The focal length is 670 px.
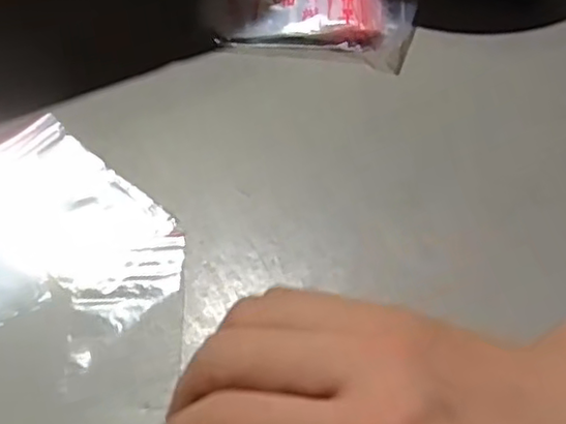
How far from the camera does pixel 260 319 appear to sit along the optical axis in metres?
0.217

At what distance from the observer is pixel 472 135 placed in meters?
0.416

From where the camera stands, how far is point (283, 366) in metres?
0.202

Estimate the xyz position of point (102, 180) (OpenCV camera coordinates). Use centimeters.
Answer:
(-10.6, -1.9, 38.7)

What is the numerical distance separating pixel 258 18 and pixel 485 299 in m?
0.238

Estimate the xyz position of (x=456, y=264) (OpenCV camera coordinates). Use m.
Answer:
(0.093, 0.027, 0.372)

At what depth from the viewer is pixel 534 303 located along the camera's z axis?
1.180 feet

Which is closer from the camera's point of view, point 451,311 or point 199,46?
point 451,311

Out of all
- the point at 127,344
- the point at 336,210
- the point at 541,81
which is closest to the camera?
the point at 127,344

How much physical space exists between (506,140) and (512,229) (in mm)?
63

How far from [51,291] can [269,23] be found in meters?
0.230

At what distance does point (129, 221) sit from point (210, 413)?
201 mm

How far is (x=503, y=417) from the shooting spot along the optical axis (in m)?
0.199

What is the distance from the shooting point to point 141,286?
35.6 centimetres

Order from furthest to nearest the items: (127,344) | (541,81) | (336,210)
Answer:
(541,81)
(336,210)
(127,344)

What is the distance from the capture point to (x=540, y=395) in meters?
0.212

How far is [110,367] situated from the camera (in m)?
0.334

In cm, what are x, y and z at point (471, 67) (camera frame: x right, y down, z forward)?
(12.6, -9.8, 45.2)

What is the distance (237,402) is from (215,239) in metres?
0.184

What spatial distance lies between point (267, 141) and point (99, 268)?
0.406ft

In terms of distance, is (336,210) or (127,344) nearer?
(127,344)

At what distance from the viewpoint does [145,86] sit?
0.420 meters

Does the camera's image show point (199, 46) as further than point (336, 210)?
Yes
